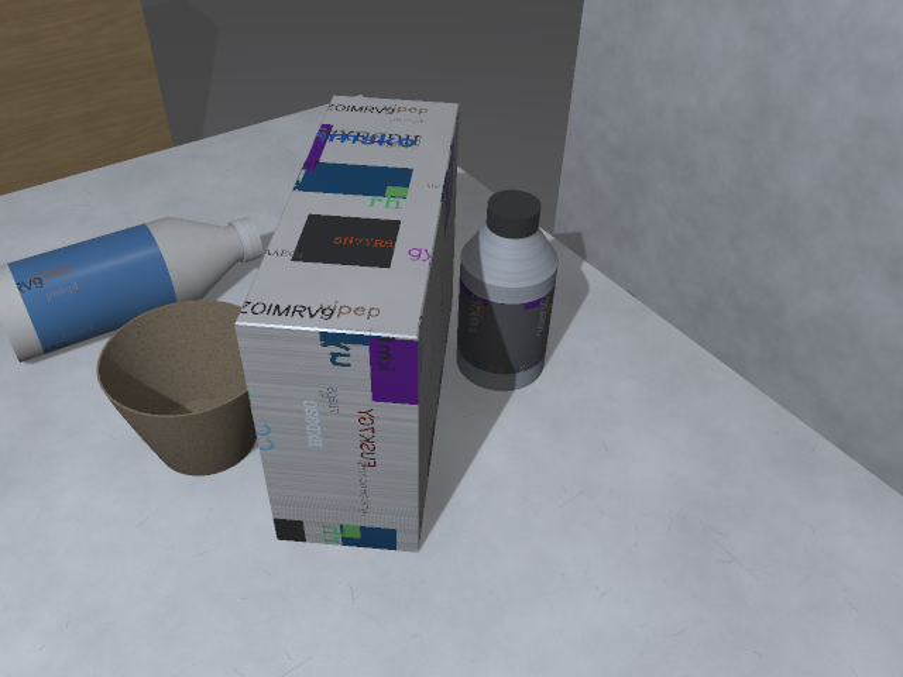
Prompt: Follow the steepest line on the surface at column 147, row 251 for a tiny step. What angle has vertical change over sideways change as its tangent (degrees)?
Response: 31

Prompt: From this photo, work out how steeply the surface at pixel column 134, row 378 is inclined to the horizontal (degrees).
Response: 76

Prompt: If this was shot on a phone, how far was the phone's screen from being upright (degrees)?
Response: 42

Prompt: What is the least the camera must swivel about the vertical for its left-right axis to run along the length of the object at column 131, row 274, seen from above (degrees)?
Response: 33

